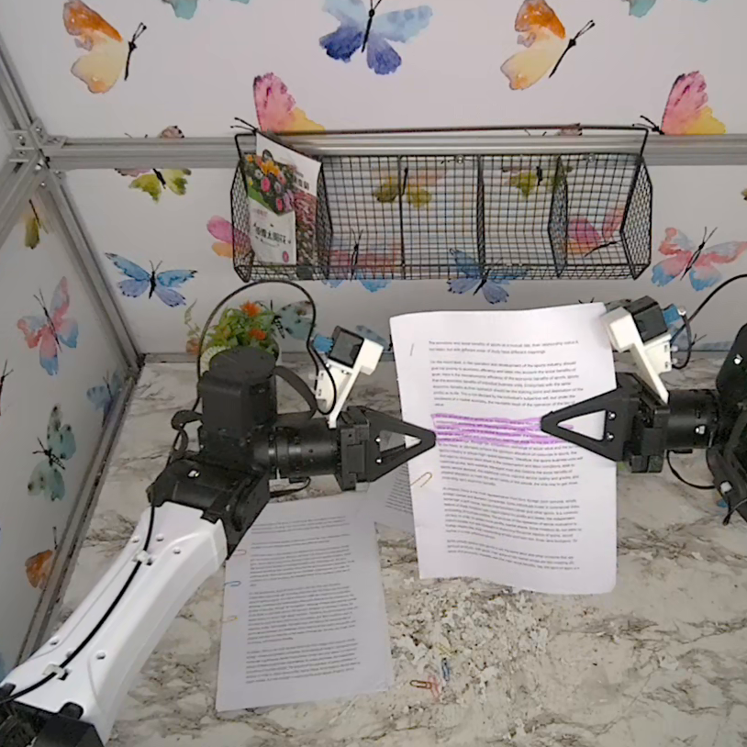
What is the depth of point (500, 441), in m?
0.671
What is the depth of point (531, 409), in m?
0.646
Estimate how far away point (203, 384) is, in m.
0.575
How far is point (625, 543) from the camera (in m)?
0.999
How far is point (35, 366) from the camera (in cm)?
100.7
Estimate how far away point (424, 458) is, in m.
0.698
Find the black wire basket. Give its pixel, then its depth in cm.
(384, 205), 99.4 cm
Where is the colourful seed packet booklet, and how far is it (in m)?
(273, 195), 0.916 m
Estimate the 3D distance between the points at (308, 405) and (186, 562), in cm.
17.1
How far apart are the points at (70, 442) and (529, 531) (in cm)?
78.0
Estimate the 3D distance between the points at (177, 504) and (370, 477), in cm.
18.3
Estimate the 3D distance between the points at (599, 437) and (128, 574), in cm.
42.0
